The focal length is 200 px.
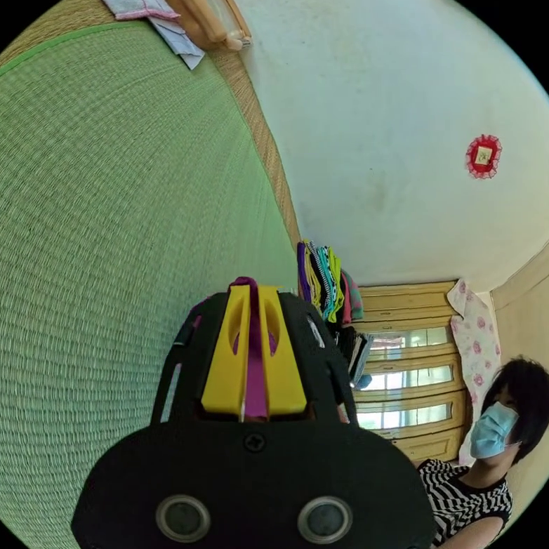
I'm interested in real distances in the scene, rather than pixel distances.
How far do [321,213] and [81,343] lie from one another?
131.0 cm

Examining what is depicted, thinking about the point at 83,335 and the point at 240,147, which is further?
the point at 240,147

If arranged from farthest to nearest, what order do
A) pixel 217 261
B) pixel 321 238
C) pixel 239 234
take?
1. pixel 321 238
2. pixel 239 234
3. pixel 217 261

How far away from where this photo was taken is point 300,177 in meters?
1.007

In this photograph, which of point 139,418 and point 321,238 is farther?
point 321,238

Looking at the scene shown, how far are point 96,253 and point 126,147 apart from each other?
117 millimetres

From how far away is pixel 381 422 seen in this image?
1461 millimetres

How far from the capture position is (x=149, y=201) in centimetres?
17.7

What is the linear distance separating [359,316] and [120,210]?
180.6 centimetres

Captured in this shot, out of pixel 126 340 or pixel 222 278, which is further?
pixel 222 278

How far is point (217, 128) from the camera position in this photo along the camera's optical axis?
1.100 feet

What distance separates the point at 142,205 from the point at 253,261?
31.0cm

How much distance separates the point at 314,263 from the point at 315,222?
12.84 inches

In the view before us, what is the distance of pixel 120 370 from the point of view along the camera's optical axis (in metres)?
0.121

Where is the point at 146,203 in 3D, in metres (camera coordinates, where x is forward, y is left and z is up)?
(0.173, 0.131, 0.078)

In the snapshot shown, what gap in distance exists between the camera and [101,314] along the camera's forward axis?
0.115 m

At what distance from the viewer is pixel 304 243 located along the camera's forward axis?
123.9 cm

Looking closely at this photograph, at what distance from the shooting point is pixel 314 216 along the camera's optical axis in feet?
4.174

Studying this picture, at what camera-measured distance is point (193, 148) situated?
0.845 feet

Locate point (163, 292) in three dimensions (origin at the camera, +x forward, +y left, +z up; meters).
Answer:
(0.190, 0.119, -0.017)

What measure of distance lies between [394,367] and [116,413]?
223.4cm

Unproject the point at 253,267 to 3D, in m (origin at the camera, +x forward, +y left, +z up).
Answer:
(0.460, 0.048, 0.018)

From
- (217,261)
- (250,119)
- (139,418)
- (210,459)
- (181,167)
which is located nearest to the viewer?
(210,459)
